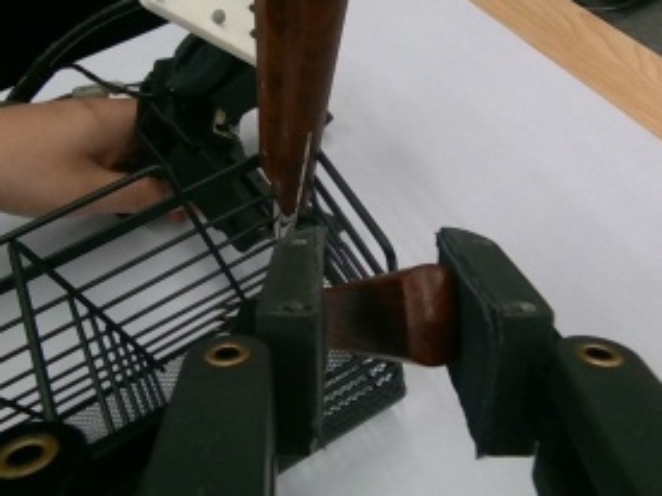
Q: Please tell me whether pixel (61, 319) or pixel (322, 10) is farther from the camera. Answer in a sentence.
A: Between pixel (61, 319) and pixel (322, 10), the more distant from the lens is pixel (61, 319).
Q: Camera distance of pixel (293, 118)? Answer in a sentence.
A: The depth of pixel (293, 118) is 5.8 inches.
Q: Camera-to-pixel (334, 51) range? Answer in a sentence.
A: The distance from the camera to pixel (334, 51) is 5.1 inches.
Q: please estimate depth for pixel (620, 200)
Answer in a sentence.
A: Pixel (620, 200) sits 12.4 inches from the camera.
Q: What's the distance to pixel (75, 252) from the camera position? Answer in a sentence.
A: The distance from the camera to pixel (75, 252) is 7.1 inches.
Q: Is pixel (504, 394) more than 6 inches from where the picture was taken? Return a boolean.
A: false
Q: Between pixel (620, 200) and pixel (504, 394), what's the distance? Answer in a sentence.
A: The actual distance between pixel (620, 200) and pixel (504, 394) is close to 11.4 inches.
